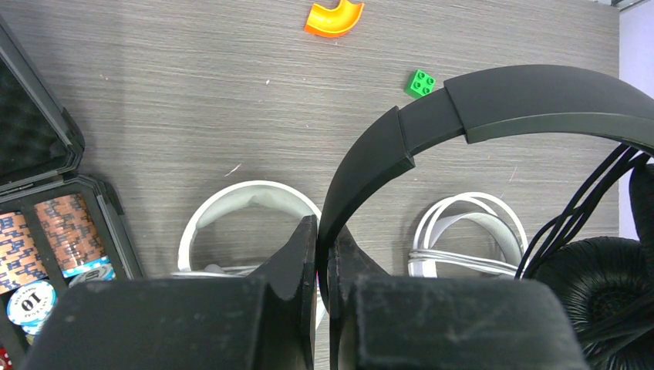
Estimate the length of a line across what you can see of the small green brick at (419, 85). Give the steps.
Actual span ≈ 3.8 cm
Edges: (412, 97), (427, 73)
Apparent span = √((427 - 412)² + (97 - 73)²) = 28 px
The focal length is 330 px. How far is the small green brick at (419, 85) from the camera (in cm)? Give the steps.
Depth = focal length × actual span / apparent span = 330 × 3.8 / 28 = 44.8 cm
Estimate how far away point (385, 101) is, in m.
0.479
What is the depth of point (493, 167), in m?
0.528
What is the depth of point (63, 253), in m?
0.311
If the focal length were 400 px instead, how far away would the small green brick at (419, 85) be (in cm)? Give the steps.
Depth = focal length × actual span / apparent span = 400 × 3.8 / 28 = 54.3 cm
